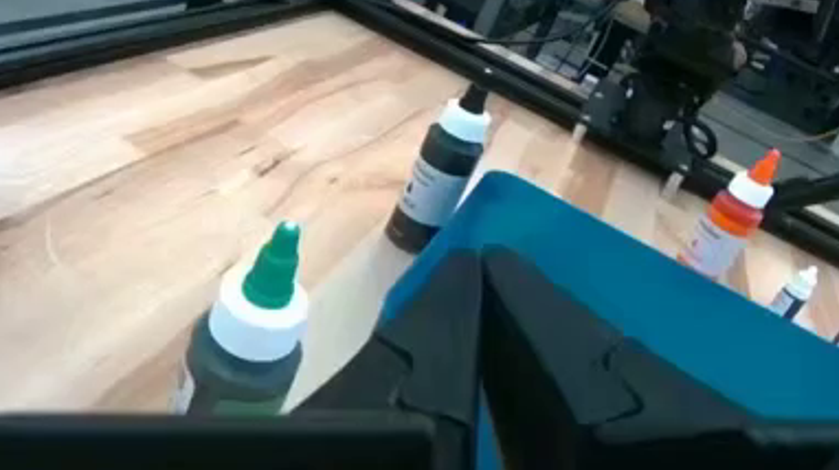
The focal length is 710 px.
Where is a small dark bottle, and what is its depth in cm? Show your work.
Position in the image: (453, 143)
Endpoints: (404, 249), (480, 86)
Apparent size = sqrt((480 - 404)^2 + (249 - 86)^2) = 180 px
Physical size ≈ 11.0 cm
Distance = focal length * physical size / apparent size = 710 * 11.0 / 180 = 43.4 cm
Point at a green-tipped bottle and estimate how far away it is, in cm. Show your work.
Position in the image: (244, 345)
Endpoints: (209, 311), (301, 333)
Apparent size = sqrt((301 - 209)^2 + (333 - 311)^2) = 95 px
Physical size ≈ 2.7 cm
Distance = focal length * physical size / apparent size = 710 * 2.7 / 95 = 20.2 cm
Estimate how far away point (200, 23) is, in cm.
60.0
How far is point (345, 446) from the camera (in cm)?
3.5
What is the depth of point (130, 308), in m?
0.316
